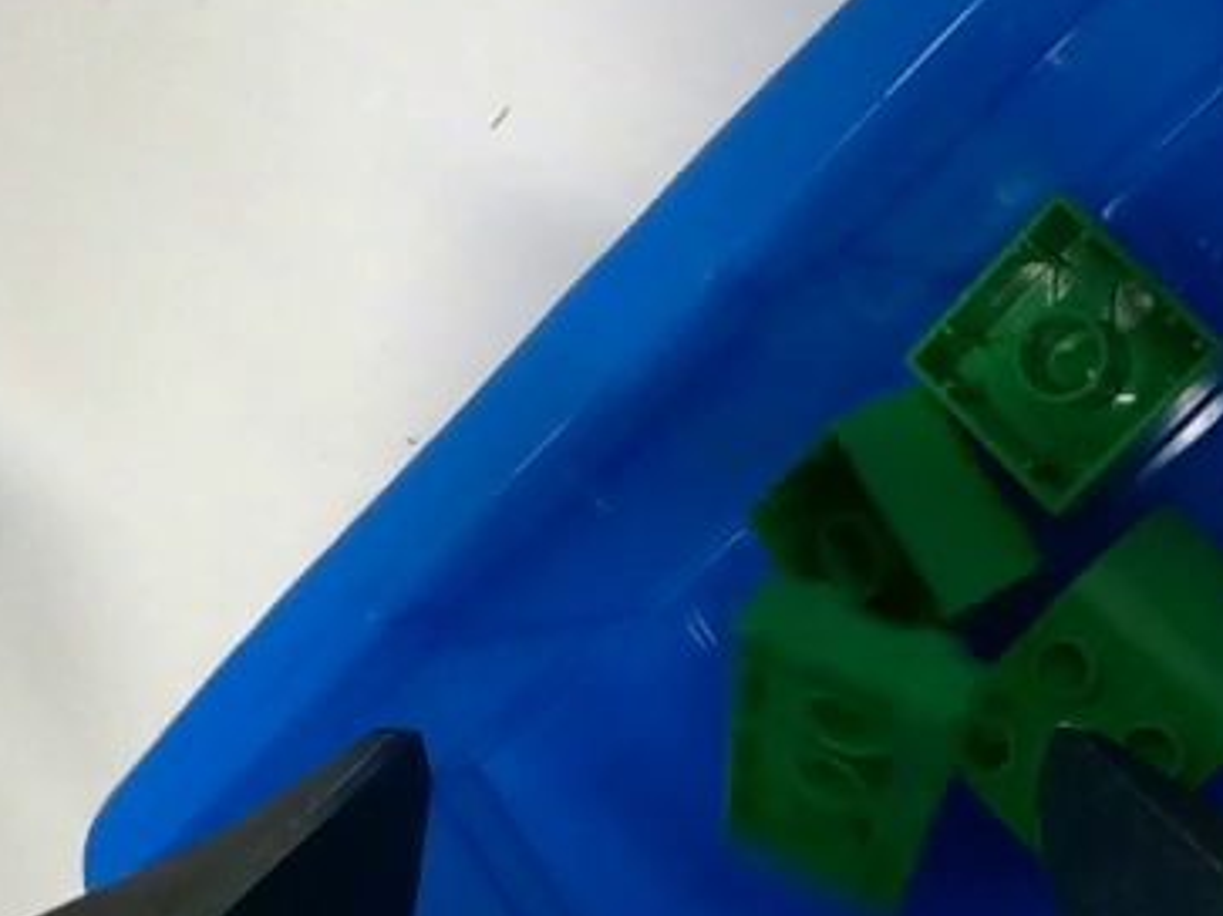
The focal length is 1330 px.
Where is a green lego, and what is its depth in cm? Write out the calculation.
Position in the image: (1062, 355)
Endpoints: (982, 437), (1147, 272)
Size in pixels = √((1147 − 982)² + (437 − 272)²) = 233 px
Actual size ≈ 3.1 cm
Distance from the camera = focal length × actual size / size in pixels = 1330 × 3.1 / 233 = 17.7 cm
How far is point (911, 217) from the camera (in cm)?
16.0
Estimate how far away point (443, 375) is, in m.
0.255
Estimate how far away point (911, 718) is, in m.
0.176
